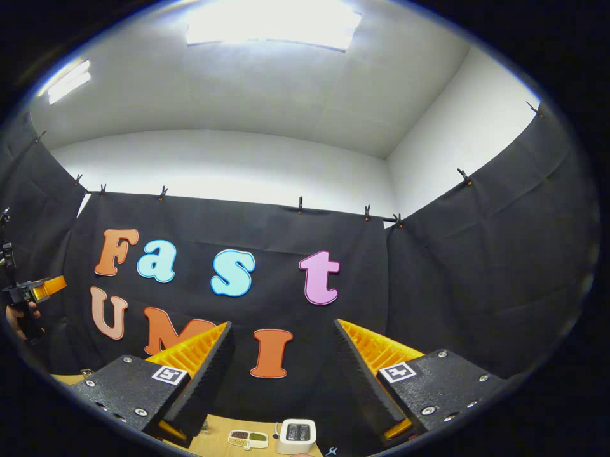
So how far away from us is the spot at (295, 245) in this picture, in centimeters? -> 70.9 cm from the camera.
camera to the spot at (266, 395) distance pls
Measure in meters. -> The spot at (266, 395) sits about 0.458 m away.
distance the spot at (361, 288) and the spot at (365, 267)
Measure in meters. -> Somewhere around 0.082 m.
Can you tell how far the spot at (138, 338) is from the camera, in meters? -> 0.426 m, roughly.
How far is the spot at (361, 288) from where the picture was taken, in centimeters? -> Roughly 65.8 cm.
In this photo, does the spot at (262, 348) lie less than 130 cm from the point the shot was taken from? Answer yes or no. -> Yes
